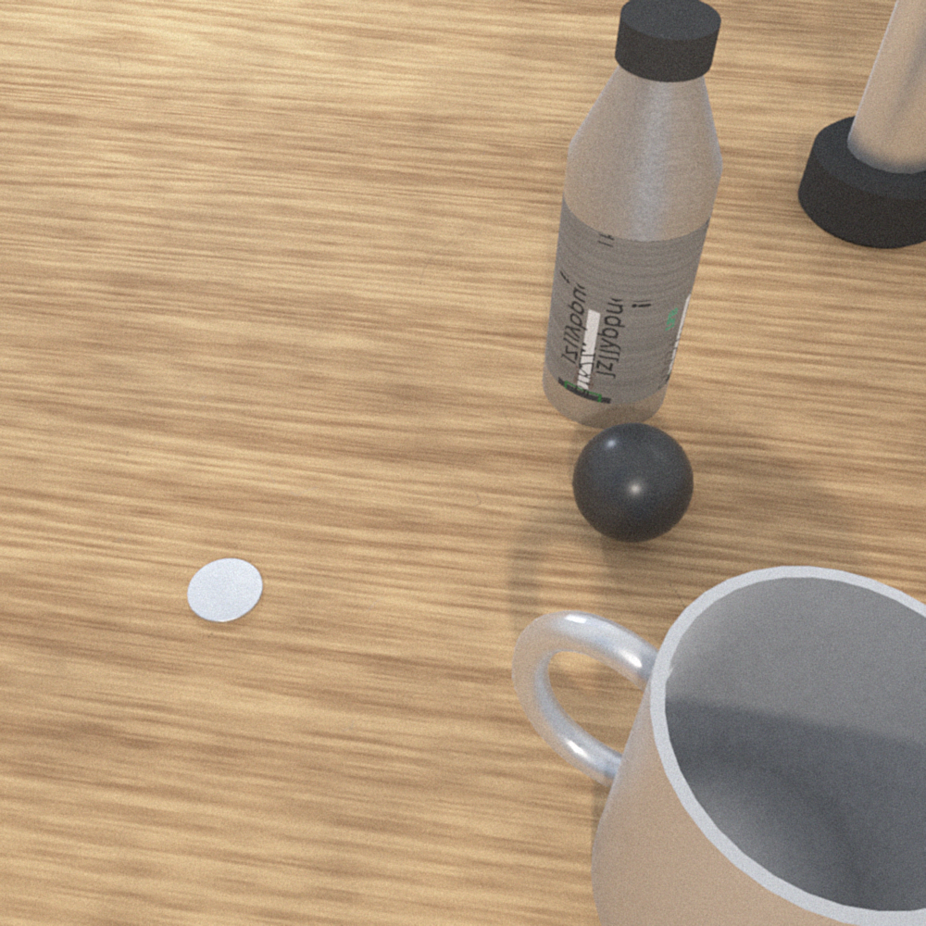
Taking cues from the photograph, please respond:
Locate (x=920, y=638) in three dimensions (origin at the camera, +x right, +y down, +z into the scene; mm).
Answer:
(104, 40, 218)

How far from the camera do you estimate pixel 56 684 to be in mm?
312

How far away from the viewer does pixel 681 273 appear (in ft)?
1.100

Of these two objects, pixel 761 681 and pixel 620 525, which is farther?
pixel 620 525

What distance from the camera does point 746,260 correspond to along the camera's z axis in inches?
18.19

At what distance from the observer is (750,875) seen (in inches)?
6.98

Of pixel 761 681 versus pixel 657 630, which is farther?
pixel 657 630

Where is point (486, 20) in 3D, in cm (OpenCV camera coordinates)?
(1.5, -28.5, 61.9)

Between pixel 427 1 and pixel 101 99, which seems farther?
pixel 427 1

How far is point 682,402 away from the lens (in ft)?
1.311

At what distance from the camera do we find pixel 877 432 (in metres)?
0.390

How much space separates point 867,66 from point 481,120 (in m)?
0.248

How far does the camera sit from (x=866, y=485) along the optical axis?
1.221ft

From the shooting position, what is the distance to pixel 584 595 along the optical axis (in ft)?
1.106

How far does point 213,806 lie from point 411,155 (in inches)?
14.01

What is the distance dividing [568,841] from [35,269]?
13.72 inches

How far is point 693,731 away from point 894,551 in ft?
0.410
